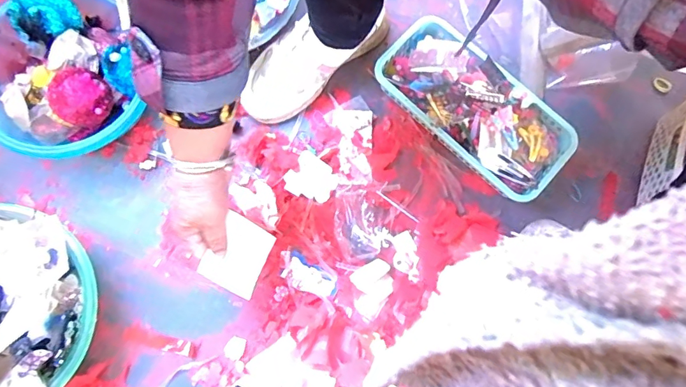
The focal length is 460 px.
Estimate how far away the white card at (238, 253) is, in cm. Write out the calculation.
Edge pixels: (256, 224), (219, 286)
Real span ≈ 8.0 cm
Apparent span = √((256 - 219)² + (286 - 224)²) = 72 px
Distance = focal length · real span / apparent span = 460 · 8.0 / 72 = 51.1 cm
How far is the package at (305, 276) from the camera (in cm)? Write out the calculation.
Edge pixels: (284, 254), (336, 289)
Real span ≈ 8.0 cm
Apparent span = √((336 - 284)² + (289 - 254)²) = 63 px
Distance = focal length · real span / apparent span = 460 · 8.0 / 63 = 58.4 cm
